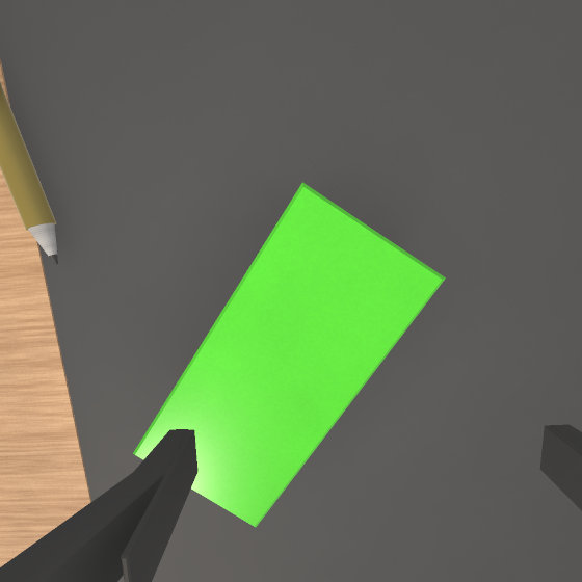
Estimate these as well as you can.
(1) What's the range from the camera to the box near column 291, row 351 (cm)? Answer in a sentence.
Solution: The camera sees the box near column 291, row 351 at a depth of 9.3 cm.
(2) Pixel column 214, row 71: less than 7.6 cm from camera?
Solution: no
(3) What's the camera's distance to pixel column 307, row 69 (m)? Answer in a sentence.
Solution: Along the camera's viewing axis, pixel column 307, row 69 is 0.116 m out.
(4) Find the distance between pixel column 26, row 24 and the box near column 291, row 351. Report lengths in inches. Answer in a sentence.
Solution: The segment joining pixel column 26, row 24 and the box near column 291, row 351 has a length of 5.4 in.
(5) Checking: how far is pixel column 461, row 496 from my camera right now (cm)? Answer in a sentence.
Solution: The distance between the lens and pixel column 461, row 496 is 14.3 cm.
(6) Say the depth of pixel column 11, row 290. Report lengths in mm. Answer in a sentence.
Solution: From where the picture was taken, pixel column 11, row 290 is about 137 mm away.
